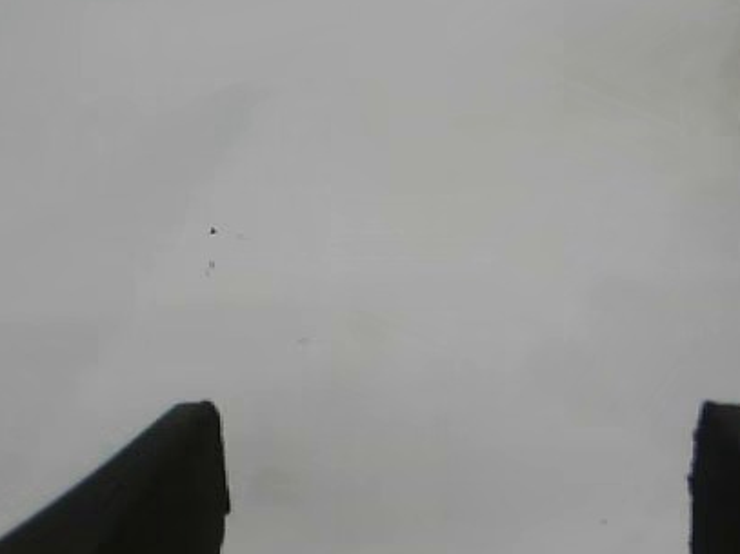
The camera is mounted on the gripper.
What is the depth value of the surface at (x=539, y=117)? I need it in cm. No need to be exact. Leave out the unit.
47

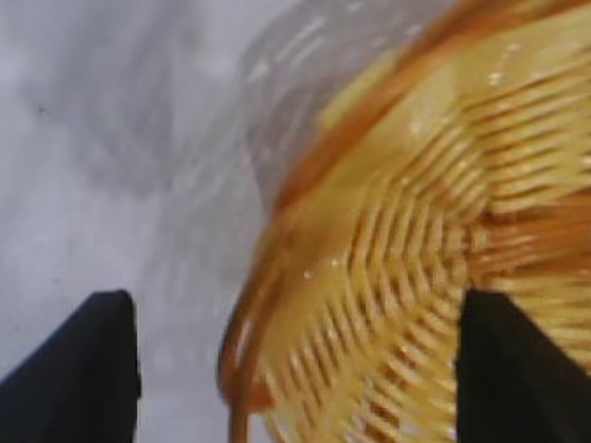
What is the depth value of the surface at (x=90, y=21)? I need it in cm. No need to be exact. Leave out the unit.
16

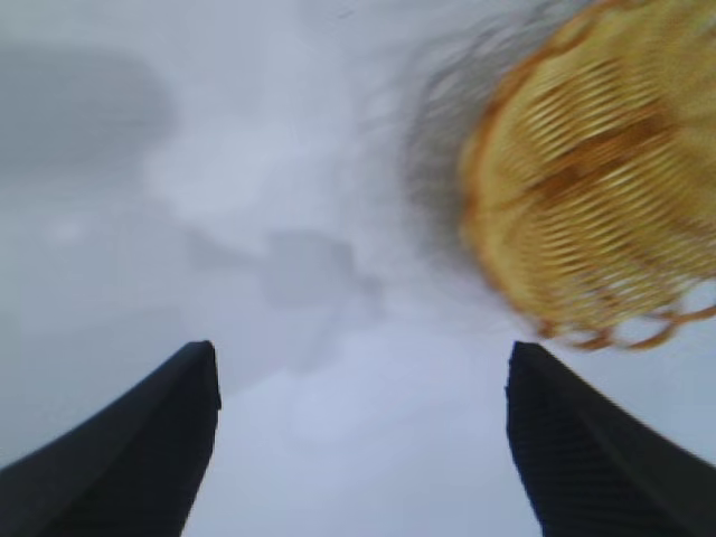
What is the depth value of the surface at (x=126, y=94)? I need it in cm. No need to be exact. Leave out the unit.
20

